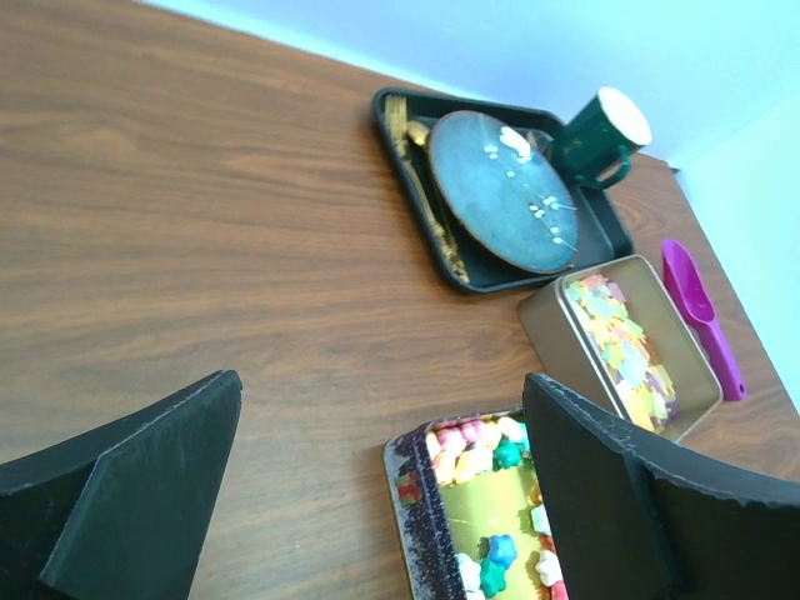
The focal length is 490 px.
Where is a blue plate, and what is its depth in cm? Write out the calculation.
Location: (501, 188)
Edges: (443, 118), (565, 267)
Size in the image = √((565 − 443)² + (267 − 118)²) = 193 px
Physical size ≈ 20.7 cm
Distance from the camera = focal length × physical size / size in the image = 490 × 20.7 / 193 = 52.6 cm
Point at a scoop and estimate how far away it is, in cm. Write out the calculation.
Location: (684, 286)
Edges: (665, 240), (735, 399)
Size in the image = √((735 − 665)² + (399 − 240)²) = 174 px
Physical size ≈ 22.8 cm
Distance from the camera = focal length × physical size / size in the image = 490 × 22.8 / 174 = 64.2 cm
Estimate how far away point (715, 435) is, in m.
0.593
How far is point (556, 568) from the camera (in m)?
0.365
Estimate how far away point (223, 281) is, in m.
0.342
